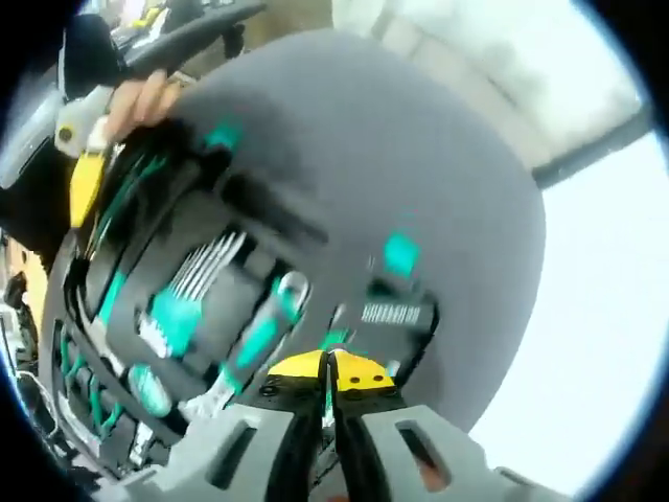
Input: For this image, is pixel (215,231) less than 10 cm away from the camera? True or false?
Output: false
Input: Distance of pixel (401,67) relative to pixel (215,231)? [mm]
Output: 425 mm
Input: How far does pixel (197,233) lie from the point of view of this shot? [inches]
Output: 6.3 in
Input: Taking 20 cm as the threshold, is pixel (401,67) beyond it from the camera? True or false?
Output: true
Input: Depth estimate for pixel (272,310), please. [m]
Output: 0.159 m
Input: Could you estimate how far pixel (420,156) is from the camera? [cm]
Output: 25.3 cm
